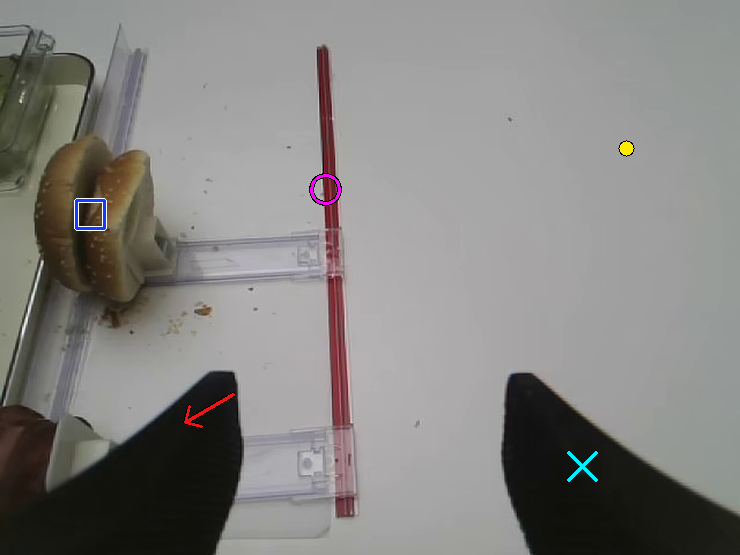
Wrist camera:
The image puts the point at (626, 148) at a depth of 399 millimeters.
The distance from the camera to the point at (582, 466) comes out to 82 millimeters.
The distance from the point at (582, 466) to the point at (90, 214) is 253 millimeters.
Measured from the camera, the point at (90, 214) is 268 millimeters away.
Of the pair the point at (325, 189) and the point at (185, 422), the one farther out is the point at (325, 189).
